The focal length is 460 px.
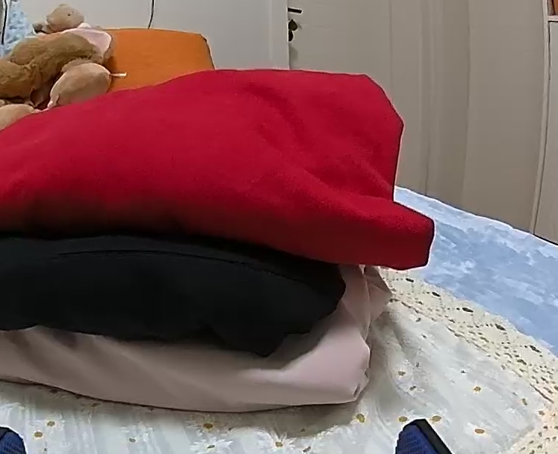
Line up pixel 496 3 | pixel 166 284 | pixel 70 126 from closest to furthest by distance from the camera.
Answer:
pixel 166 284
pixel 70 126
pixel 496 3

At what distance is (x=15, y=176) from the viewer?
0.220 metres

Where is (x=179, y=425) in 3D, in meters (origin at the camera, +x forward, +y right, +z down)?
(0.213, -0.049, 0.099)

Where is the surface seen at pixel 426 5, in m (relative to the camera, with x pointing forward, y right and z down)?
(1.950, 0.730, -1.070)

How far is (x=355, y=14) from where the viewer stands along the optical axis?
1.971 m

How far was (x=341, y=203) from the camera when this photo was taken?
0.657 ft

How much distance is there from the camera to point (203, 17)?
1.501 m

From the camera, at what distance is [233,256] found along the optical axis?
202mm

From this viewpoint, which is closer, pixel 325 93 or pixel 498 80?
pixel 325 93

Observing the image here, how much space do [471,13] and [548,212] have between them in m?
1.201

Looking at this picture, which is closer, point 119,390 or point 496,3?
point 119,390

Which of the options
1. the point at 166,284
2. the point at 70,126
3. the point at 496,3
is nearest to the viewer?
the point at 166,284

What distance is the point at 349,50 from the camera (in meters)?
1.991

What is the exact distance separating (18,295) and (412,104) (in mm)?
2169

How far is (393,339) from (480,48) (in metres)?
2.265

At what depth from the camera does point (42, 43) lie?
0.881 metres

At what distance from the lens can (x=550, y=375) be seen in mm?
250

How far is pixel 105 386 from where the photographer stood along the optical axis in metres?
0.223

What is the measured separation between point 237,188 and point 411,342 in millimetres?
165

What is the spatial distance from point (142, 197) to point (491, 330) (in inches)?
9.71

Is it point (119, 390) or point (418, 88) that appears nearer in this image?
point (119, 390)

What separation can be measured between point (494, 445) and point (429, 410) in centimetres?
4.2

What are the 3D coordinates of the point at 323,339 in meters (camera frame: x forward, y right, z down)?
(0.210, 0.021, 0.051)
